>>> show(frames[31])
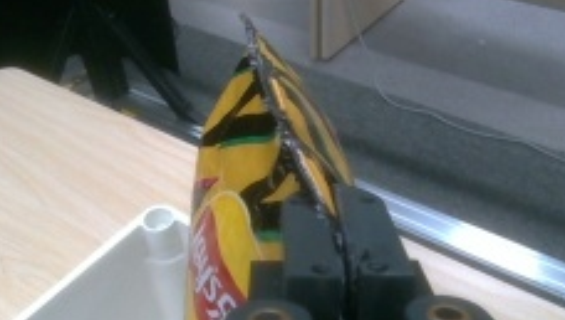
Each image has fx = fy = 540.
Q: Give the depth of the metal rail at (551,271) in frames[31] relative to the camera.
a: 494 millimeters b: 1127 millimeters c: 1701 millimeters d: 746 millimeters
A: b: 1127 millimeters
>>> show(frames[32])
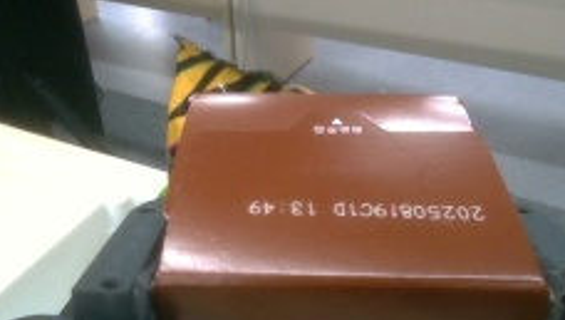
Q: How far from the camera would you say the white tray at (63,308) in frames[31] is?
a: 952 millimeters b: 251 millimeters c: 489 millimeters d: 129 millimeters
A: b: 251 millimeters
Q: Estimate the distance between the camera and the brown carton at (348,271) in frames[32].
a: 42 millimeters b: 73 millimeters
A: b: 73 millimeters
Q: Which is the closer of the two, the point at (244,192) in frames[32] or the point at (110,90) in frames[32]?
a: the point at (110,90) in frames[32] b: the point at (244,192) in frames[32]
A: b: the point at (244,192) in frames[32]
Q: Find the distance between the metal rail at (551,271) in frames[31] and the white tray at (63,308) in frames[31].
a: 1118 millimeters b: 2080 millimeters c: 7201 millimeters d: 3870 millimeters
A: a: 1118 millimeters
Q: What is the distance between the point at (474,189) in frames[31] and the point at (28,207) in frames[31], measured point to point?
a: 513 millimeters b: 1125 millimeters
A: b: 1125 millimeters
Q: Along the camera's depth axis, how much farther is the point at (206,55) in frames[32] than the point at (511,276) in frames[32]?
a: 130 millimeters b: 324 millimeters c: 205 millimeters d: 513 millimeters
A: c: 205 millimeters
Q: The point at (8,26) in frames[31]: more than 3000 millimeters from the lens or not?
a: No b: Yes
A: a: No
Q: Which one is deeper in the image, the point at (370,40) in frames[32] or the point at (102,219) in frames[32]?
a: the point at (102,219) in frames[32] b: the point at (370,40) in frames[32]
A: b: the point at (370,40) in frames[32]
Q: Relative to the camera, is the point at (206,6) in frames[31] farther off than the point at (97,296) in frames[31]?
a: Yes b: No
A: a: Yes
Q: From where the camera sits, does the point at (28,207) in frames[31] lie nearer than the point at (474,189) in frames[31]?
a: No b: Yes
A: b: Yes
